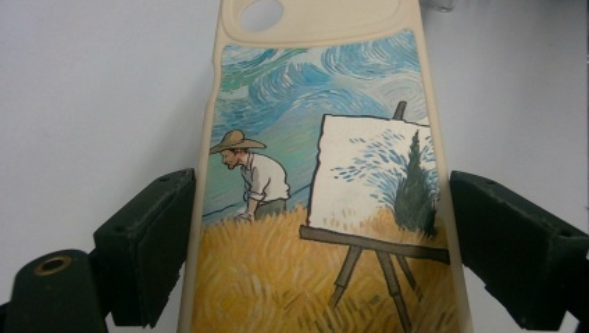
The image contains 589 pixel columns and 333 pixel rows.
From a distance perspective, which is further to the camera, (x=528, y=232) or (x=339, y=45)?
(x=339, y=45)

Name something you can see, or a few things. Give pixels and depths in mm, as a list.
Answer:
- case [320, 188]: 81 mm

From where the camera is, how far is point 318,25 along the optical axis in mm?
105

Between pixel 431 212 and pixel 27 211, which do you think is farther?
pixel 27 211

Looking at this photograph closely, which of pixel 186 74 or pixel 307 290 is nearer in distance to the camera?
pixel 307 290

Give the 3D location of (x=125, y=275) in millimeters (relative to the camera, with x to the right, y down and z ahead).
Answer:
(-34, 22, 60)

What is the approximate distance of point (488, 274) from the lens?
0.072m

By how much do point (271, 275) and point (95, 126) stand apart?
0.681 ft

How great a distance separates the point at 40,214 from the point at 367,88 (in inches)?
8.48

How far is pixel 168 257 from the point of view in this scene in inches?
2.80

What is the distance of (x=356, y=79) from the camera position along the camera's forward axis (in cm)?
9.5

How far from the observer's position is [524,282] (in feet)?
0.203

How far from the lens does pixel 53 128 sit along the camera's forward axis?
214mm

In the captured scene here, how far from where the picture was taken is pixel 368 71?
9.6cm

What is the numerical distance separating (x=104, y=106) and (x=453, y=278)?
9.69 inches

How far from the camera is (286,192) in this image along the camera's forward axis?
8.1 centimetres

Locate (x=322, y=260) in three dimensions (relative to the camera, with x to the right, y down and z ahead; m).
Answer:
(0.007, 0.023, 0.074)

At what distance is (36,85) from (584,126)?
437 millimetres
